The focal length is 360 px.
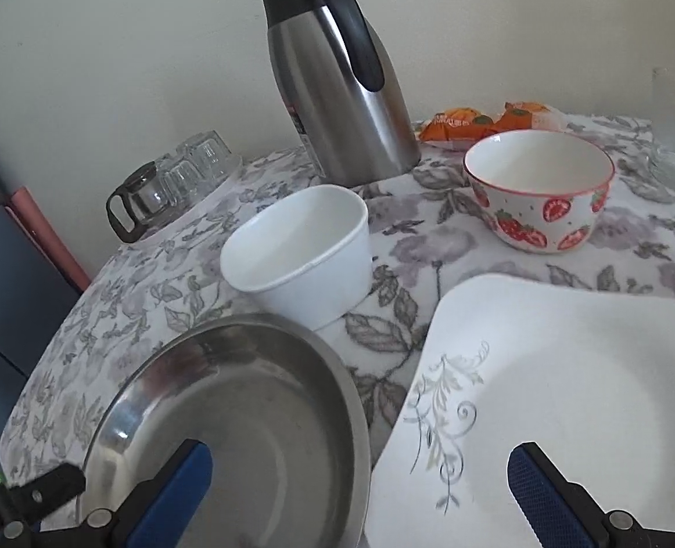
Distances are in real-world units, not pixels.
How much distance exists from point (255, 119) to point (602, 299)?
636 mm

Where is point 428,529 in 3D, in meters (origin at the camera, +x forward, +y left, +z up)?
(0.116, -0.038, -0.104)

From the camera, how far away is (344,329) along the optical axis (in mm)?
245

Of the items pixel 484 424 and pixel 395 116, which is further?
pixel 395 116

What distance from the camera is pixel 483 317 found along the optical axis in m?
0.185

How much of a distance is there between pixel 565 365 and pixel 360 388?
12.0 centimetres

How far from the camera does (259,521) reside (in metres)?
0.160

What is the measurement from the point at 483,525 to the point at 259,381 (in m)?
0.172

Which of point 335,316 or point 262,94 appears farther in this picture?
point 262,94

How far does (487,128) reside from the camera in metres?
0.351

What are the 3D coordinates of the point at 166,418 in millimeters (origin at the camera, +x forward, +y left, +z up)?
(243, 138, -109)

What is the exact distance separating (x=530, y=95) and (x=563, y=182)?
0.959 feet

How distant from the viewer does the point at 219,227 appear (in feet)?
1.544

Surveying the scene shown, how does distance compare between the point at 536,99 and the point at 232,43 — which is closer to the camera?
the point at 536,99

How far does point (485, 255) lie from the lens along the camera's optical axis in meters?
0.249

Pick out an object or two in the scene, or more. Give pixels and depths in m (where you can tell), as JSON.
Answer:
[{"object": "square white plate", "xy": [571, 415], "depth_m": 0.138}, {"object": "steel thermos jug", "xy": [344, 80], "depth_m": 0.319}, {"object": "plain white bowl", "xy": [304, 253]}, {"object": "strawberry bowl", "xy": [541, 190]}, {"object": "round steel plate", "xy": [233, 451], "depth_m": 0.202}]

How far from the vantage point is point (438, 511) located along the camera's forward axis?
4.88 inches

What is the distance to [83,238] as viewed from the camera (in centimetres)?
112.0
